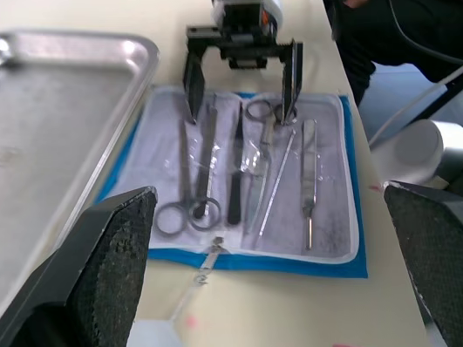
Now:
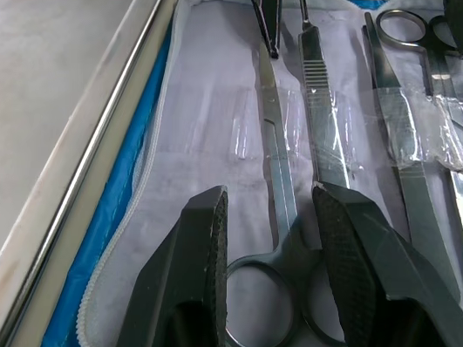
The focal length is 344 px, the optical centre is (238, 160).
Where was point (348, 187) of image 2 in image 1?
[210, 181]
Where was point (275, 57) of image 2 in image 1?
[195, 123]
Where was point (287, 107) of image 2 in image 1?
[193, 147]
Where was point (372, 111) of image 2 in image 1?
[231, 149]
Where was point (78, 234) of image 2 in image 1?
[93, 197]
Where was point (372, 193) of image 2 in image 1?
[220, 184]
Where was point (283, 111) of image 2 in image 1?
[191, 149]
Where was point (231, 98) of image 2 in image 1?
[168, 142]
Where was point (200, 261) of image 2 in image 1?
on the gripper
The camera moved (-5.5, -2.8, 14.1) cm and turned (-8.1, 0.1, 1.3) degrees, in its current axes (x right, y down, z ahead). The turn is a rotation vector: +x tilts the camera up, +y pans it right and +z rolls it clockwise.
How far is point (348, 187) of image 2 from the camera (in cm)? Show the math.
In image 1: (210, 181)
Lens distortion: small
Corrected for the turn = (210, 181) rotated by (8.1, -0.1, -1.3) degrees = (209, 133)
Disparity in x = 209 − 348 = -139 px
Pixels from centre = 209 − 238 = -29 px
Depth = (focal length × move right − pixels from centre × move ahead) / disparity = (344 × (-5.5) − (-29) × 14.1) / (-139) = (-1892 − (-408.9)) / (-139) = -1483.1 / (-139) = 10.7 cm
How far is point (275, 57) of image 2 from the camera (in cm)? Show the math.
In image 1: (195, 123)
Lens distortion: small
Corrected for the turn = (195, 123) rotated by (8.1, -0.1, -1.3) degrees = (192, 74)
Disparity in x = 192 − 275 = -83 px
Pixels from centre = 192 − 238 = -46 px
Depth = (focal length × move right − pixels from centre × move ahead) / disparity = (344 × (-5.5) − (-46) × 14.1) / (-83) = (-1892 − (-648.6)) / (-83) = -1243.4 / (-83) = 15.0 cm
